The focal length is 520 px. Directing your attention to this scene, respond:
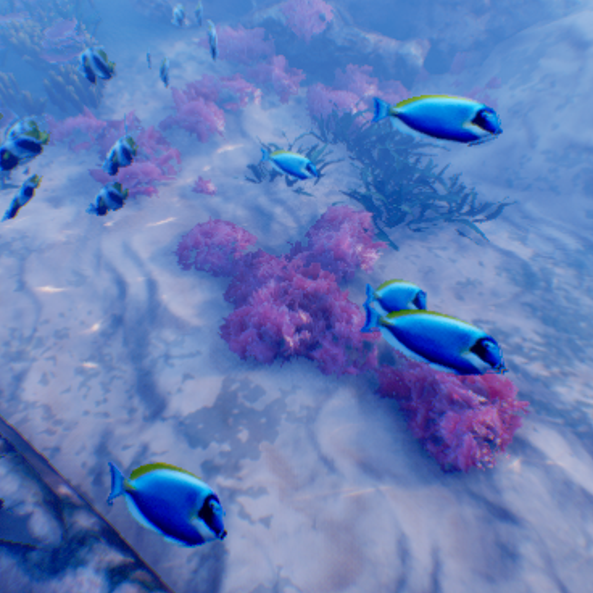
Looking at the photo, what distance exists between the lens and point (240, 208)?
9457 mm

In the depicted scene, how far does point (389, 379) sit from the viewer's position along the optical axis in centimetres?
609

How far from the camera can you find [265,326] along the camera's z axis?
6677 mm

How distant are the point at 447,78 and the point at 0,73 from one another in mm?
10453

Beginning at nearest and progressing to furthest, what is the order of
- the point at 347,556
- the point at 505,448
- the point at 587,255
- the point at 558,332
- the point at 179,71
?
the point at 347,556 < the point at 505,448 < the point at 558,332 < the point at 587,255 < the point at 179,71

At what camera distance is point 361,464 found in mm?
5456

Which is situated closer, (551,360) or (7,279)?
(551,360)

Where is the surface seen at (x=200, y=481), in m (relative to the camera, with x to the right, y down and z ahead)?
(-0.43, 0.81, 2.45)

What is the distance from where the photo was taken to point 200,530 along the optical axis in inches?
101

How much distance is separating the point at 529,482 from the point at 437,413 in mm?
1040

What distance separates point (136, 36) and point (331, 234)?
838 centimetres

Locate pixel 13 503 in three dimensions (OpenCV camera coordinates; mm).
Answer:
(-2299, 1646, 4506)

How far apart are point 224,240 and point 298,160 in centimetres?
282

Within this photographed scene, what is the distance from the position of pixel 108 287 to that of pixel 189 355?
79.0 inches

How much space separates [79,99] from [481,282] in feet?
30.4

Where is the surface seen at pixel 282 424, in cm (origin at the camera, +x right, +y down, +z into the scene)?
(-15, 137, 596)

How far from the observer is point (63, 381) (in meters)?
6.74

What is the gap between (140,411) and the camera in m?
6.28

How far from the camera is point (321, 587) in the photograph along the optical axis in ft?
14.7

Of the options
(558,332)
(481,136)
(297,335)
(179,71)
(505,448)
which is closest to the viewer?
(481,136)

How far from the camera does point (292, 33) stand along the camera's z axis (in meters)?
11.7

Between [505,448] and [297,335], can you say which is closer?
[505,448]

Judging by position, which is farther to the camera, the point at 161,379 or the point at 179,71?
the point at 179,71
